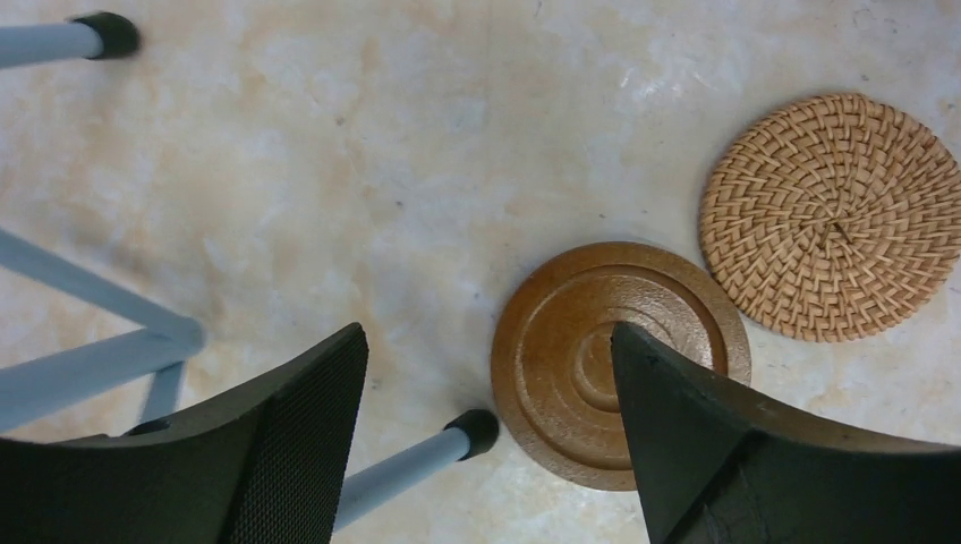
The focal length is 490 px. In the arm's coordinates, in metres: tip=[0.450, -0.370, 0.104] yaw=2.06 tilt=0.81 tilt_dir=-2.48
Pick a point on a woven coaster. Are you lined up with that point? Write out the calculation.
Woven coaster: at (831, 217)
Spot straight below the gripper: (515, 305)
Error right in the image ≈ 0.128 m
Error up in the image ≈ 0.038 m
Image right, in the arm's axes = (cos(yaw), sin(yaw)) = (cos(2.06), sin(2.06)) = (-0.470, 0.883)
Image up, in the arm's axes = (-sin(yaw), cos(yaw)) = (-0.883, -0.470)
Move = error right · image right + error up · image up = 0.128 · (-0.470, 0.883) + 0.038 · (-0.883, -0.470) = (-0.094, 0.095) m
Target = tip + move = (0.450, -0.370) + (-0.094, 0.095) = (0.356, -0.275) m
Length of the move = √((-0.094)² + 0.095²) = 0.134 m
Lined up (within 0.02 m)? 0.134 ≥ 0.02, so no
